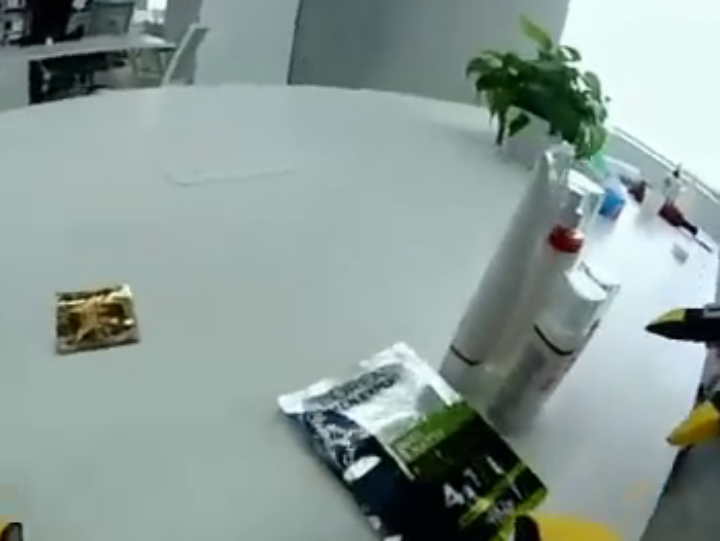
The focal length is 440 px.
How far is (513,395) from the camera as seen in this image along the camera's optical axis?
0.900 feet

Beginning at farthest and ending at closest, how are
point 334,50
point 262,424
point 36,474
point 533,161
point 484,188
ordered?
point 334,50 → point 533,161 → point 484,188 → point 262,424 → point 36,474

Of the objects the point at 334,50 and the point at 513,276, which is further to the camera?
the point at 334,50

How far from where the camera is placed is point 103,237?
0.365 metres

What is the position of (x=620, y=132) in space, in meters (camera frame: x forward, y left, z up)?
(2.048, -1.498, 0.798)

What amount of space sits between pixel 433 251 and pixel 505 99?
27.56 inches

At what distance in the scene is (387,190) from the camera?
607 mm

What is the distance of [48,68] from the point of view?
5.971ft

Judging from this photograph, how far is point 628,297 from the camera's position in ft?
1.812

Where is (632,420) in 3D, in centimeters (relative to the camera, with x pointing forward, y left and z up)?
(33.4, -26.6, -12.6)

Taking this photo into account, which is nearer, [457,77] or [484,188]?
[484,188]

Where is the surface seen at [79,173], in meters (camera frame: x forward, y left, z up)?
(0.469, 0.354, 0.138)

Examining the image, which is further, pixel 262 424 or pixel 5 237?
pixel 5 237

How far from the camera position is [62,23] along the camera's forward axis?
2.249 metres

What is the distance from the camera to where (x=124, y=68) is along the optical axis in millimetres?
2257

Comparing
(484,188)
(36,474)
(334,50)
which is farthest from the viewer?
(334,50)

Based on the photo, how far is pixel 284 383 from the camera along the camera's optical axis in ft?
0.910

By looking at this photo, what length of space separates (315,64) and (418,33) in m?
1.075

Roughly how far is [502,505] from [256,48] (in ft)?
10.316

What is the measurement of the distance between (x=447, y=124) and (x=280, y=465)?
3.601ft

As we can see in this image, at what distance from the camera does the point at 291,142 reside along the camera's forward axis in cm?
69.4

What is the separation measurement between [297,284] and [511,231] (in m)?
0.193

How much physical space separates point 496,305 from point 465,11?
113.76 inches
